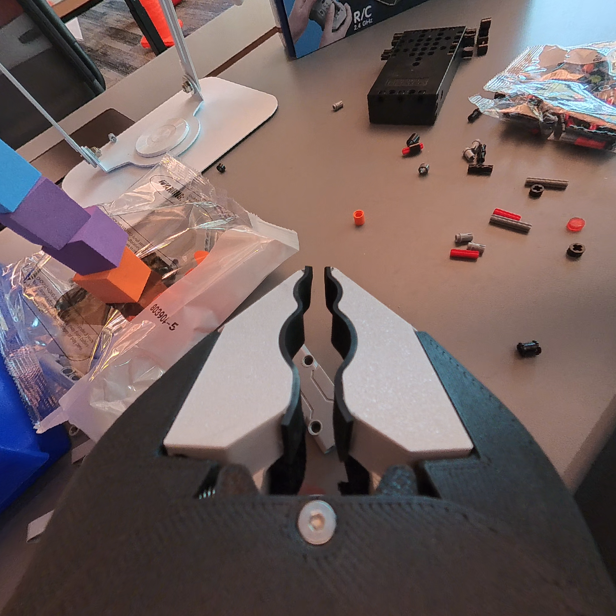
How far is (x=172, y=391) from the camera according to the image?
3.06 inches

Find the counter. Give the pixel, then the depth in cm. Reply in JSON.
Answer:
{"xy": [413, 275], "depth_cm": 19.4}

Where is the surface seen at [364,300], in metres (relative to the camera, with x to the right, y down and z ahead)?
(0.020, -0.003, 0.109)

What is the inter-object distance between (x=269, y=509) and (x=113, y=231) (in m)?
0.188

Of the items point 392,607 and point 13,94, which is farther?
point 13,94

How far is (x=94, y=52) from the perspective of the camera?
3037 millimetres

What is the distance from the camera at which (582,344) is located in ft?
0.494

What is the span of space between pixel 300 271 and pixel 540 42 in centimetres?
34.0

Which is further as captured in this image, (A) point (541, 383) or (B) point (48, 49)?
(B) point (48, 49)

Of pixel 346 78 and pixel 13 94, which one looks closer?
pixel 346 78

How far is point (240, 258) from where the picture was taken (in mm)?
189

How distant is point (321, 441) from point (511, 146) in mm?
242

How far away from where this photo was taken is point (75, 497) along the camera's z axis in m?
0.058

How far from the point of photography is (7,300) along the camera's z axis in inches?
8.86

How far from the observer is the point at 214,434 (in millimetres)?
67

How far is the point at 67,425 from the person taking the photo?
20.6 cm

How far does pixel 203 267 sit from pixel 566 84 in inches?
11.39

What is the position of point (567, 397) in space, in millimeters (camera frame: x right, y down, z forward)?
(121, 42, 142)
